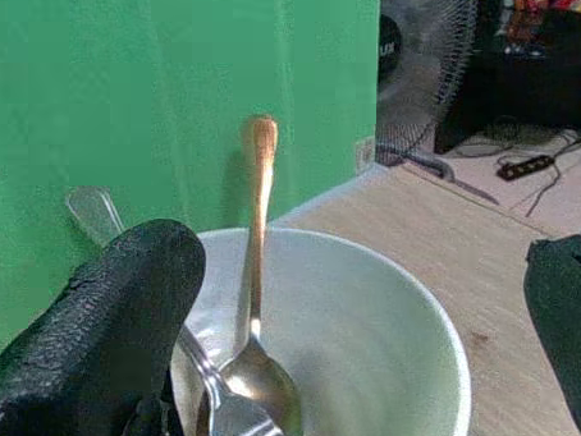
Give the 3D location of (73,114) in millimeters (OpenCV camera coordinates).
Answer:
(-101, -48, 247)

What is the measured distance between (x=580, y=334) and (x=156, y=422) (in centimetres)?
6.8

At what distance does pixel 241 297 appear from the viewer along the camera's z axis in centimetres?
24.6

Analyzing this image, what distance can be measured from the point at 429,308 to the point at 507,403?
0.07 metres

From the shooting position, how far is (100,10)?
0.24 m

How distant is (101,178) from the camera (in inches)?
10.55

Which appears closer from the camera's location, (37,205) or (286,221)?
(37,205)

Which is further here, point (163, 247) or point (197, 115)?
point (197, 115)

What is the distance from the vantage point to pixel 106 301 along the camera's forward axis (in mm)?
71

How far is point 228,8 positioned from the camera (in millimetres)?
277

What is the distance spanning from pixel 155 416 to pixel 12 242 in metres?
0.20

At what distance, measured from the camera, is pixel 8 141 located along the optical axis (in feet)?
0.77

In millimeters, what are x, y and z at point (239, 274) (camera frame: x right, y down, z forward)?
(-23, 26, 247)

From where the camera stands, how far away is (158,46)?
261 mm

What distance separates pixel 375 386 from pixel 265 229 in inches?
3.41

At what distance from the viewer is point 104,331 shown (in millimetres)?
67

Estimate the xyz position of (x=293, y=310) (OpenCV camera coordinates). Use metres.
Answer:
(0.002, 0.043, 0.243)

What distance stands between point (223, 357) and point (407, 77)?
598 mm

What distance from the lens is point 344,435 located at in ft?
0.71

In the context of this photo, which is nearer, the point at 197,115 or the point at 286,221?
the point at 197,115

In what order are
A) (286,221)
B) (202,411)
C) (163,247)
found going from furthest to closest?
(286,221), (202,411), (163,247)

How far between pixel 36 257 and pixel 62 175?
0.04 meters

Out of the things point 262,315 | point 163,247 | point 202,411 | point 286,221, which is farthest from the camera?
point 286,221
